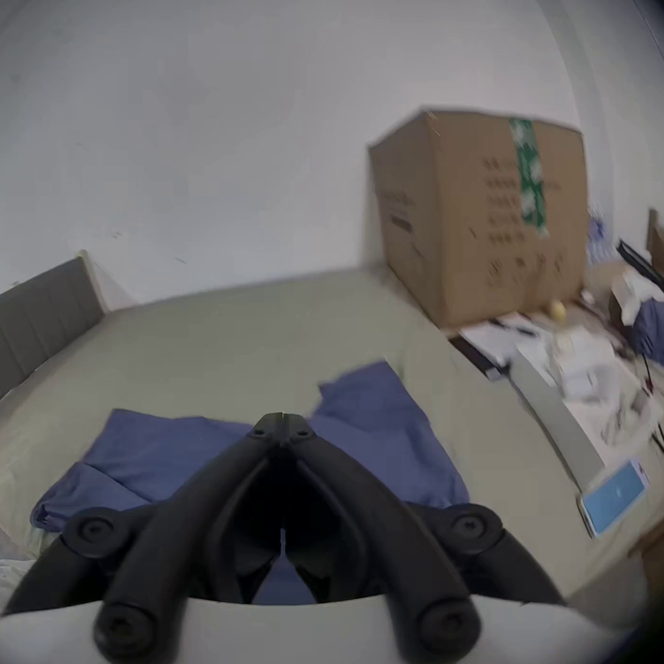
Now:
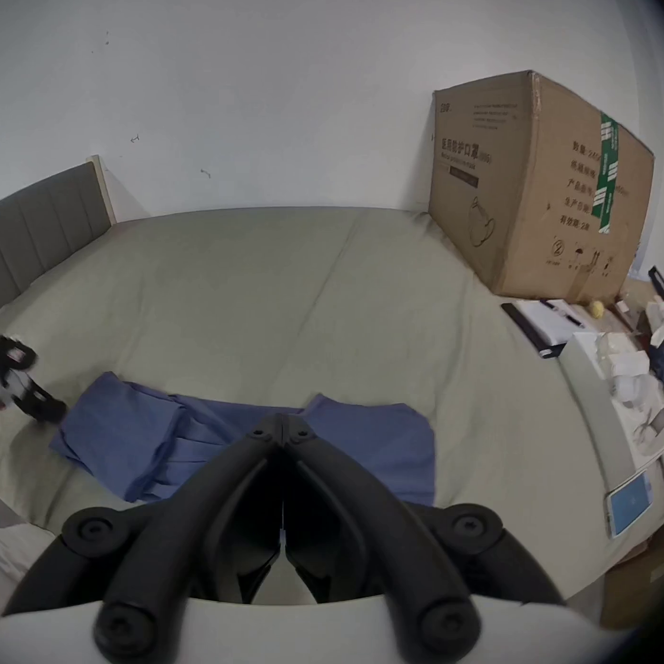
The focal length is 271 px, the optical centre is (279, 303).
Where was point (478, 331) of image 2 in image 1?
[419, 368]
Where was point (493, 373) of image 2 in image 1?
[432, 403]
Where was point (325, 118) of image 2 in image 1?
[277, 196]
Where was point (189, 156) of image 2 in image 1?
[165, 246]
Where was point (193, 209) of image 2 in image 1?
[176, 294]
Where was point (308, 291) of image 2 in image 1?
[266, 359]
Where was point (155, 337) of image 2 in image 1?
[143, 410]
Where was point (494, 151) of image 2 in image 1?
[417, 196]
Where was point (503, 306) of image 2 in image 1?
[450, 339]
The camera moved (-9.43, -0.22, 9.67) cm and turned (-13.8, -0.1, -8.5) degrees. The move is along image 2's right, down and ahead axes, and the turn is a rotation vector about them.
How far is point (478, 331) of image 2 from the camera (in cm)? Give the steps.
Same point in image 1: (419, 368)
Lens distortion: too large to triangulate
Depth by eye ≈ 40.3 cm
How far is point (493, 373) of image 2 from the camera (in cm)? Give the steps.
Same point in image 1: (432, 403)
Lens distortion: too large to triangulate
Depth by eye ≈ 32.6 cm
